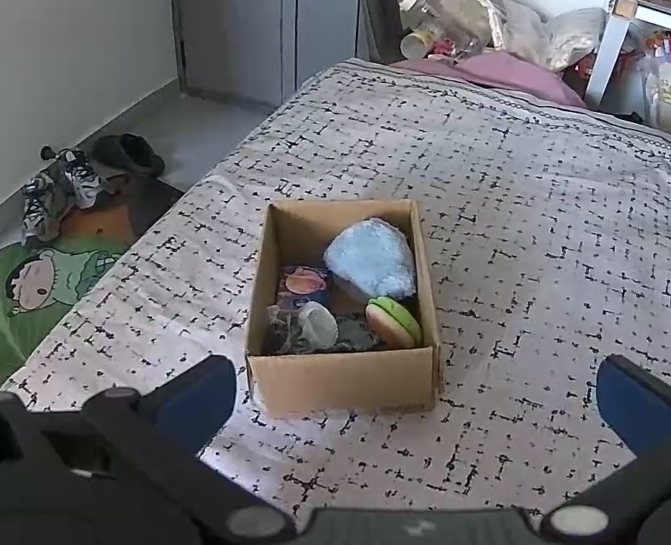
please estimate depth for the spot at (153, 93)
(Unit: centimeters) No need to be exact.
182
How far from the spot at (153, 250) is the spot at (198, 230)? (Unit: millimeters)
62
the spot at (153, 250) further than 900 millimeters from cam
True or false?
False.
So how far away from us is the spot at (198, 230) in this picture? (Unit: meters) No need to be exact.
0.66
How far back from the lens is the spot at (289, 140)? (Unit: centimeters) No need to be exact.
82
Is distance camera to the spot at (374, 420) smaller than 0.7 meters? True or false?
True.
